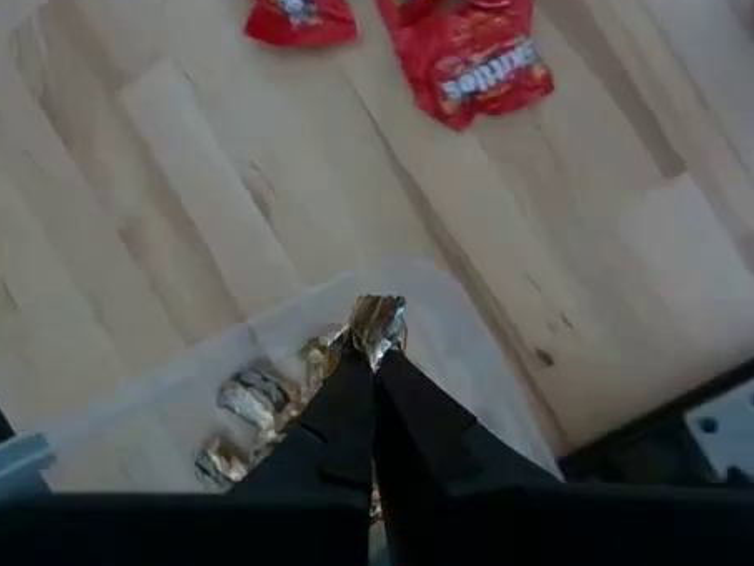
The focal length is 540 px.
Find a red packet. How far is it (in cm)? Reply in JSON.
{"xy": [303, 15], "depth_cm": 32.8}
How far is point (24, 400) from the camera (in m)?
0.391
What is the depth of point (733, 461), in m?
0.214
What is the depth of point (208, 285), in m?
0.364
